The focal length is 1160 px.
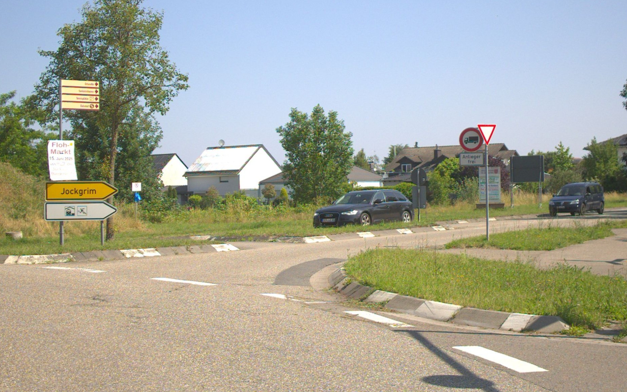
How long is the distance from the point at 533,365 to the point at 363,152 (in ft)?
172

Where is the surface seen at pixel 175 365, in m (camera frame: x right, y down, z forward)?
(-1.13, 1.39, 9.53)

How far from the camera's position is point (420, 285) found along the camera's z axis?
14.8 metres

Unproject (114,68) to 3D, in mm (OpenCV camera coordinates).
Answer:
(-4430, -2824, 25690)

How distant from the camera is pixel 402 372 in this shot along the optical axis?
30.0 ft

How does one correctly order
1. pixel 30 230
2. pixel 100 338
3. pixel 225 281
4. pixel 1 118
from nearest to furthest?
1. pixel 100 338
2. pixel 225 281
3. pixel 30 230
4. pixel 1 118

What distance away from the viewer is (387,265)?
18.6 metres

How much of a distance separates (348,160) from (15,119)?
18.0 m

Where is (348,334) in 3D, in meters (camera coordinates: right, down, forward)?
(0.35, 1.37, 11.50)

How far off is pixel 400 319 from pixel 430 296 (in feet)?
3.30

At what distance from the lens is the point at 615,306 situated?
13.2 meters

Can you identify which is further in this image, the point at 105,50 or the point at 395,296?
the point at 105,50

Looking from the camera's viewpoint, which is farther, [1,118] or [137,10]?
[1,118]

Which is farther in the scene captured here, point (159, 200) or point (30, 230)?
point (159, 200)

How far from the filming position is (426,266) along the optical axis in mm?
18643

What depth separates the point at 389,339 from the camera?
1119 cm

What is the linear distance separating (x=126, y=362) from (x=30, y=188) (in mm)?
32542

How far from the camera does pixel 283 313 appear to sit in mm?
13439

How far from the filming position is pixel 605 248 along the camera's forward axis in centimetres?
2839

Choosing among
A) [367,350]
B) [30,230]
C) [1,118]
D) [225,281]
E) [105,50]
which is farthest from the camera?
[1,118]

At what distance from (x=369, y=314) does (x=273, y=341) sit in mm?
2267

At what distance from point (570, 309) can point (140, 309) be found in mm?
4993

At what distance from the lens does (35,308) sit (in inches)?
536
